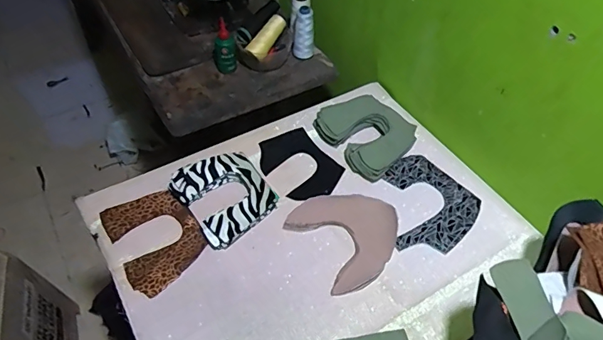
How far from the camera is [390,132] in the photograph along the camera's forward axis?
0.819 metres

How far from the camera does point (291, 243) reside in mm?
697

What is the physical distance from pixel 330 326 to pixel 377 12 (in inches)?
22.95

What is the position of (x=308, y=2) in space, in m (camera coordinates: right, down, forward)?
(0.015, -0.352, 0.947)

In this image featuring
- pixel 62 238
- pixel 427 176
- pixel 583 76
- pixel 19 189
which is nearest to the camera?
pixel 583 76

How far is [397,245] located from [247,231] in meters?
0.231

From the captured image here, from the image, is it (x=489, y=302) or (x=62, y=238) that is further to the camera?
(x=62, y=238)

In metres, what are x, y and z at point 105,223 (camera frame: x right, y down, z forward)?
(-0.307, 0.084, 0.704)

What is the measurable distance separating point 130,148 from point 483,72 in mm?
1334

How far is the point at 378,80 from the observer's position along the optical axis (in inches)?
36.60

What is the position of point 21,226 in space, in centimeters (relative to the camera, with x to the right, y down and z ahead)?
(-93.2, 18.7, 149.8)

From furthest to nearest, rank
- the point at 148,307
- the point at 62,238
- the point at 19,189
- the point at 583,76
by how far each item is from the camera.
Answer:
the point at 19,189, the point at 62,238, the point at 148,307, the point at 583,76

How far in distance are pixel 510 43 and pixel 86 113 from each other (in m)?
1.739

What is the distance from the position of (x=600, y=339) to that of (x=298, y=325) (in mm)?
348

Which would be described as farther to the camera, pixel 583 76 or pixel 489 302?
pixel 583 76

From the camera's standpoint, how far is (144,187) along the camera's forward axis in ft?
2.432

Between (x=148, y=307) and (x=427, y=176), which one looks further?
(x=427, y=176)

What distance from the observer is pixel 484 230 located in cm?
71.2

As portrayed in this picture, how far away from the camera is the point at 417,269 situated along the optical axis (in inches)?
26.47

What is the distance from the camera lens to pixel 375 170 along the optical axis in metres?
0.780

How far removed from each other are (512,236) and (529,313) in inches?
10.26

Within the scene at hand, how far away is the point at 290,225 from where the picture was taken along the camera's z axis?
71.3 cm

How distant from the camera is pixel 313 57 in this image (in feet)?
3.282
